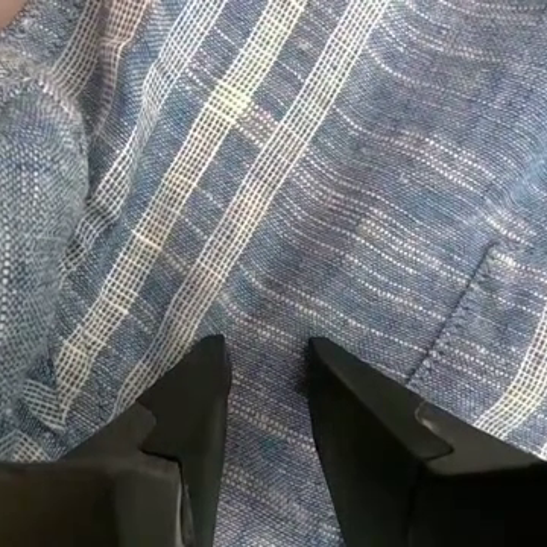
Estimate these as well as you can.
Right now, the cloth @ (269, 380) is 0.5 centimetres from the gripper tips.
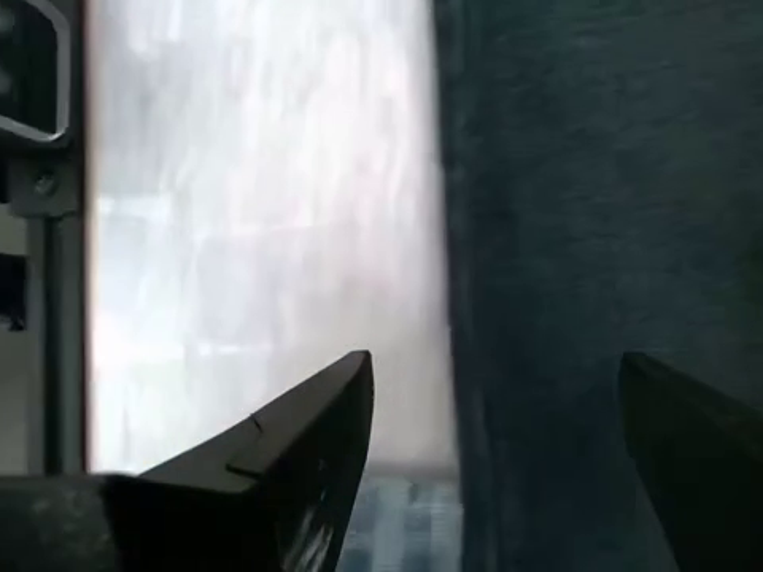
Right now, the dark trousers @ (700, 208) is 7.8 centimetres from the gripper tips.
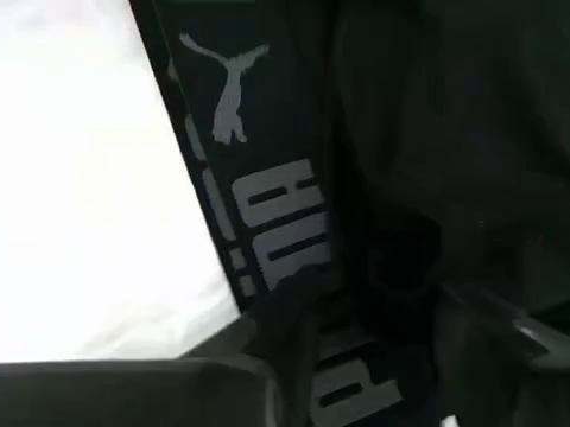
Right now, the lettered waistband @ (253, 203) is 4.9 centimetres from the gripper tips.
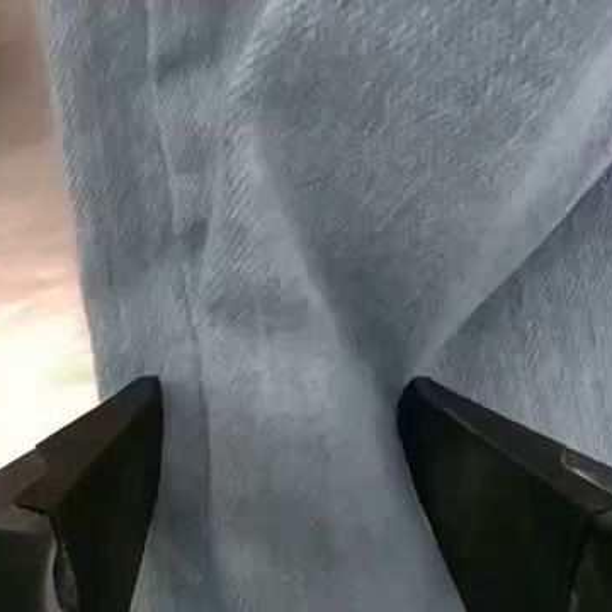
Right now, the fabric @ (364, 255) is 3.4 centimetres from the gripper tips.
